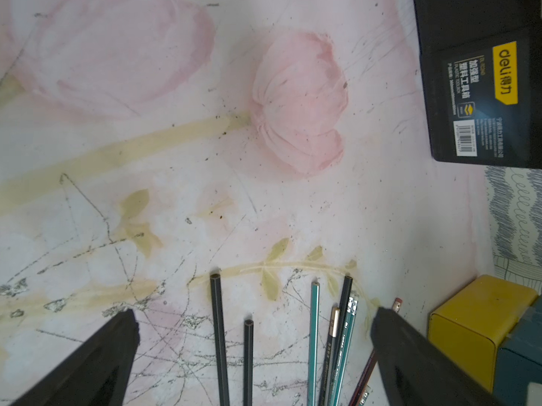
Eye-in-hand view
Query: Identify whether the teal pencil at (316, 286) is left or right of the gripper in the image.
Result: Right.
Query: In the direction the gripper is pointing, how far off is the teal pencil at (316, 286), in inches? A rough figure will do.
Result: Roughly 4 inches.
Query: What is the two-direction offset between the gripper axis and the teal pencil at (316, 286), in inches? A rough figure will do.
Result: 2 inches right, 4 inches down.
